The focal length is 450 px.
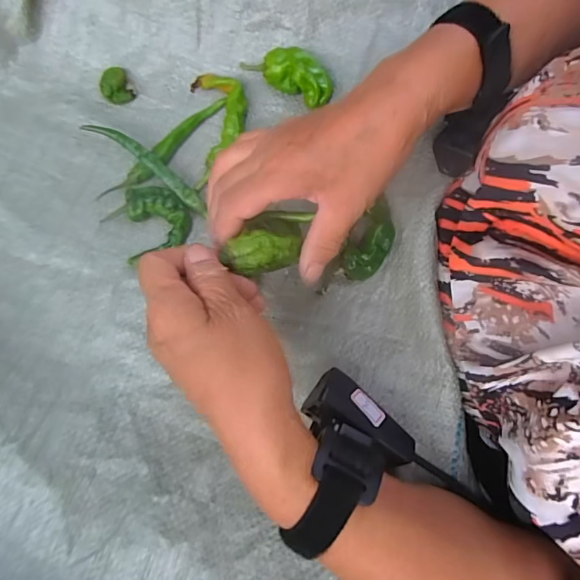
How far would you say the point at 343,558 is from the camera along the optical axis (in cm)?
21.8

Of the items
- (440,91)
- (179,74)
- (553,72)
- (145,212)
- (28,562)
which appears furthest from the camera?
(179,74)

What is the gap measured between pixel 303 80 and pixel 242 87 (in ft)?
0.178

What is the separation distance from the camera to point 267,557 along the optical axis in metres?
0.289

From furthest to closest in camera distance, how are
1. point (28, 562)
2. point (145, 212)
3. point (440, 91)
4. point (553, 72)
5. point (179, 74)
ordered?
point (179, 74)
point (145, 212)
point (28, 562)
point (440, 91)
point (553, 72)

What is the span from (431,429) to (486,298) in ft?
0.332

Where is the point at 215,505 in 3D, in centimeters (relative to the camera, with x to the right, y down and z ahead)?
(-4.8, 14.3, 30.7)

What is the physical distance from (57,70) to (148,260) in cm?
26.6

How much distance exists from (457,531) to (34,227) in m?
0.370

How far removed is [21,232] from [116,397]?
0.500 feet

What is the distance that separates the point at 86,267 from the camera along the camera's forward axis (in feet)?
1.211

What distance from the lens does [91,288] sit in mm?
365

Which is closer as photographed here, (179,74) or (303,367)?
(303,367)

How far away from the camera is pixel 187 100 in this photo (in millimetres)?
411

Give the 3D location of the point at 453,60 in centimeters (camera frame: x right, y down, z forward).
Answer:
(9.9, -13.8, 26.1)

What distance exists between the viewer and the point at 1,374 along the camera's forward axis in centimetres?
33.3

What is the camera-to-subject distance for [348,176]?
25.8 centimetres

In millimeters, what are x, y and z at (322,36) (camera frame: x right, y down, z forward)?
(30, -227, 398)

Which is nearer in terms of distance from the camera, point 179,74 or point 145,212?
point 145,212

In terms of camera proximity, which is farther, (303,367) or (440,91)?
(303,367)

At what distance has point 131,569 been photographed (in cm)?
29.5

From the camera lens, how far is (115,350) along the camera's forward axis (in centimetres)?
35.5

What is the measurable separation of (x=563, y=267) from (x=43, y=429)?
0.335 m
